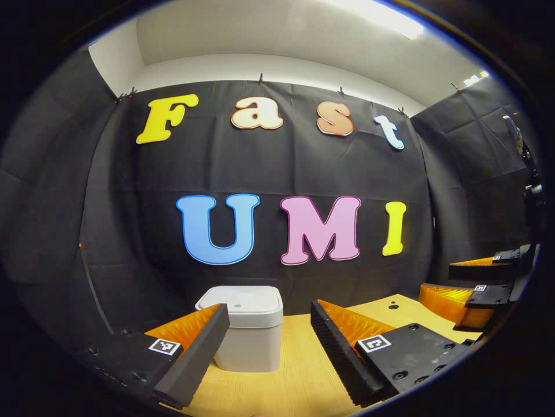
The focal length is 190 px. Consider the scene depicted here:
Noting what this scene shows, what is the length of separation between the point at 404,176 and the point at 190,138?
106.8 centimetres

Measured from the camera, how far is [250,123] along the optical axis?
727mm

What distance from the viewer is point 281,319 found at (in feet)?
1.119

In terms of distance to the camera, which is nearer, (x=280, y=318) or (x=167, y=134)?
(x=280, y=318)

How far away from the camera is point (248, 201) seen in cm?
71.2

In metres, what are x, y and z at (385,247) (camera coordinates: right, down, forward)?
(0.546, 0.216, 0.794)

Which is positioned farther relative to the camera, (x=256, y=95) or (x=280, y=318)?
(x=256, y=95)

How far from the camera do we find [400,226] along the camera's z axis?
79.8 centimetres

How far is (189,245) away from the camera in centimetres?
67.3

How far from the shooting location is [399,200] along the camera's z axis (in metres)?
0.799

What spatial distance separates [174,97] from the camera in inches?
25.96

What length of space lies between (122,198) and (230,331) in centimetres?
75.2

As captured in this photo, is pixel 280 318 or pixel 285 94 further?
pixel 285 94

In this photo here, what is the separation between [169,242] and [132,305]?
445 millimetres

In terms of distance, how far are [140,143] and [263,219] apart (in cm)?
71.5

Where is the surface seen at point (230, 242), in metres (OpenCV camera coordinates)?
(-0.186, 0.156, 0.710)

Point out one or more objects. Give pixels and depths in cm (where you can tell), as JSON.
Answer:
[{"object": "table", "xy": [298, 376]}, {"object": "bin", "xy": [246, 336], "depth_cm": 31.3}]

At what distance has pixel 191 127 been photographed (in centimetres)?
68.0
